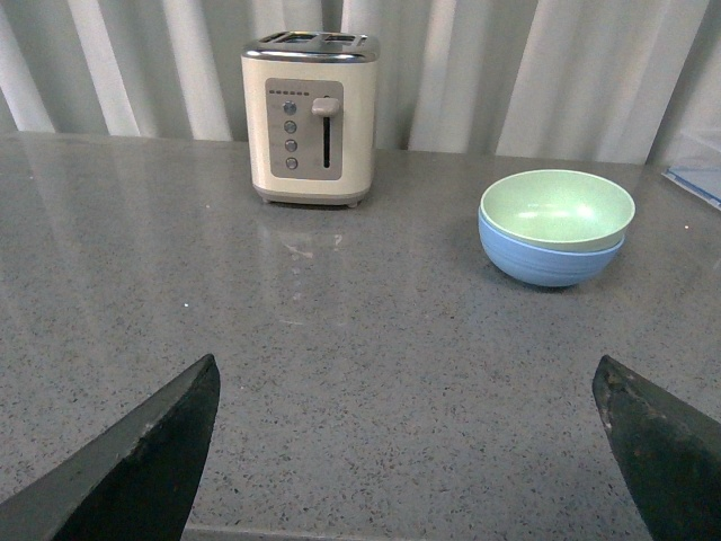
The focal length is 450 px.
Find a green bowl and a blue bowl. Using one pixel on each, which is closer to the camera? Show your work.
Green bowl: at (554, 209), depth: about 47.5 cm
Blue bowl: at (536, 265), depth: about 38.7 cm
Depths: 38.7 < 47.5
Answer: blue bowl
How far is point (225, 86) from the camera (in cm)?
75.4
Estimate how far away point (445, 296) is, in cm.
40.9
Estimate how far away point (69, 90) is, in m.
0.79
